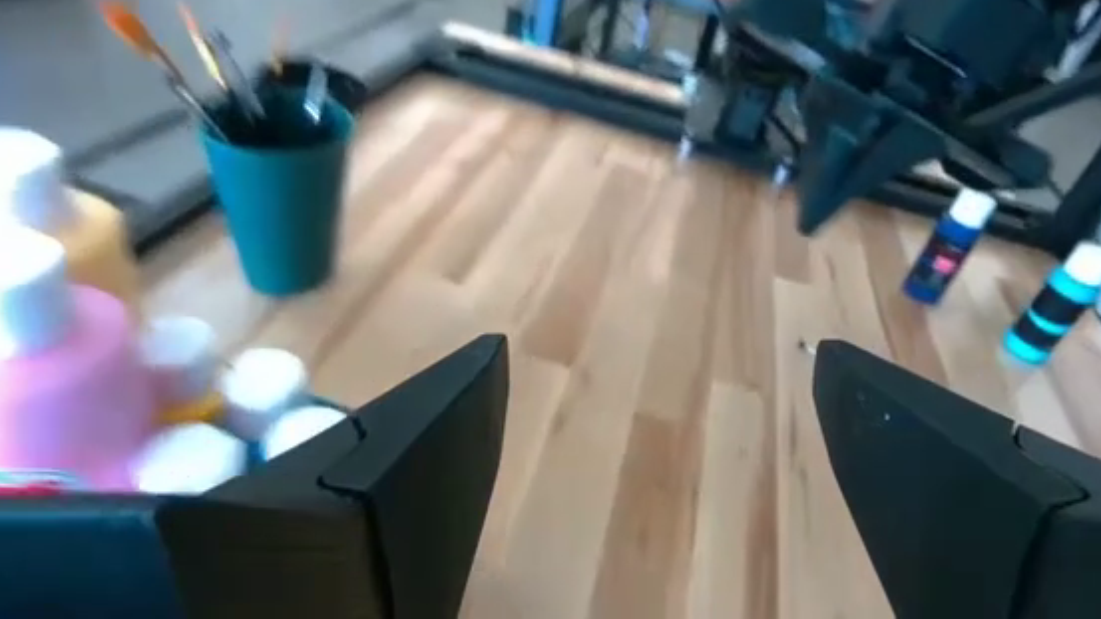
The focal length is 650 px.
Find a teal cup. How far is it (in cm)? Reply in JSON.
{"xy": [275, 164], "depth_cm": 34.0}
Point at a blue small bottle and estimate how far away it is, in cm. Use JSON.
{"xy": [1072, 287], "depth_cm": 48.1}
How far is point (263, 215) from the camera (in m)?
0.363
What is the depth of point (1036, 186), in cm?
34.2
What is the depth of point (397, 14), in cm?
322.9
